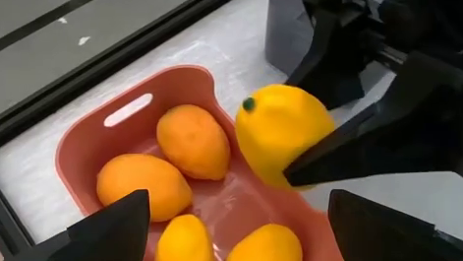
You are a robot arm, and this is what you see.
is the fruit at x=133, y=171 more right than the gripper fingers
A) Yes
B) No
B)

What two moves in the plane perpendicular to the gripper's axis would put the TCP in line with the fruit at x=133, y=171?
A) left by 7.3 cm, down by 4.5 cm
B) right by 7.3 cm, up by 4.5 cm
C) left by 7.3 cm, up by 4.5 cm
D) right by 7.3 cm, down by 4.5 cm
A)

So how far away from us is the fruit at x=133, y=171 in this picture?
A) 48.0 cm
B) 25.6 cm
B)

